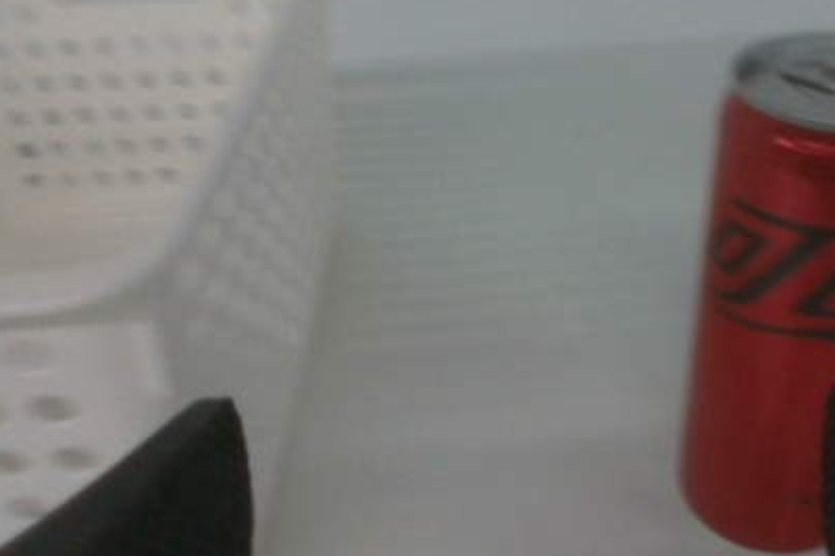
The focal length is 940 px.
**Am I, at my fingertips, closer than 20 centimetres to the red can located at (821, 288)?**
yep

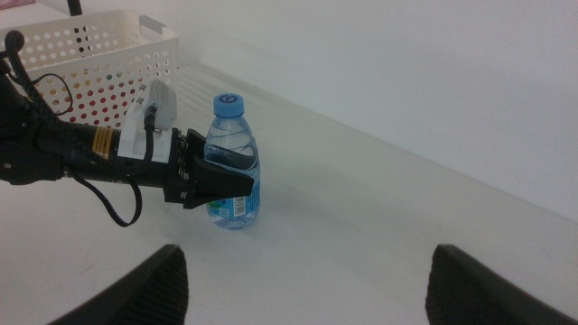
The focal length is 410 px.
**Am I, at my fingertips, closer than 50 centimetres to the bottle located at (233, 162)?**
yep

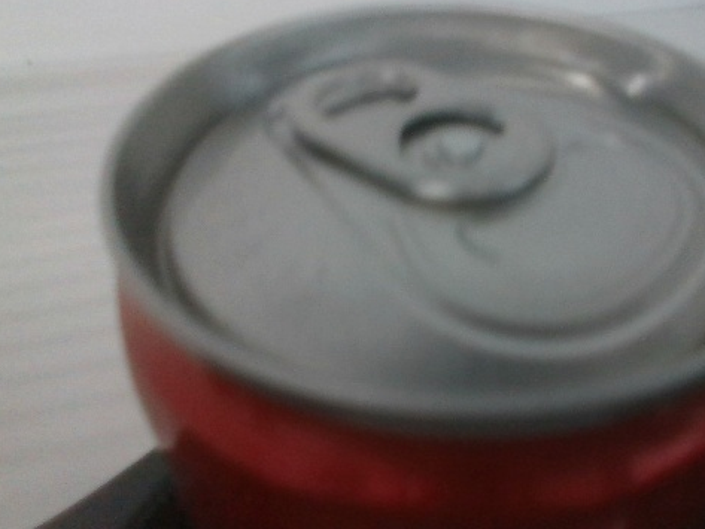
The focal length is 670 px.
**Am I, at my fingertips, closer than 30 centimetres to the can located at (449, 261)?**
yep

